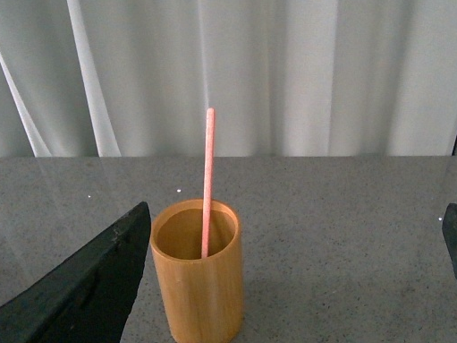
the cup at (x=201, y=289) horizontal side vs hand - left
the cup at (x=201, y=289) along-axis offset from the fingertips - 11.8 cm
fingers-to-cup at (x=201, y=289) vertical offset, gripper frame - down by 19.7 cm
